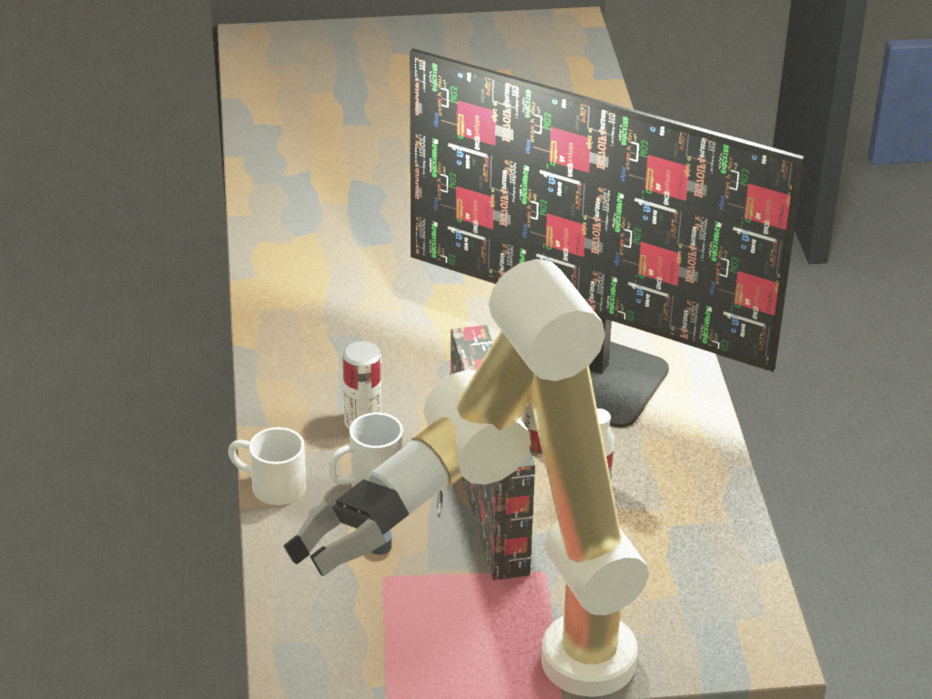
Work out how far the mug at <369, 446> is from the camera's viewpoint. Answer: 2.77 meters.
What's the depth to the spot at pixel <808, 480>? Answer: 4.04 meters.
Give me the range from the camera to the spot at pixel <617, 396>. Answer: 2.99 meters.
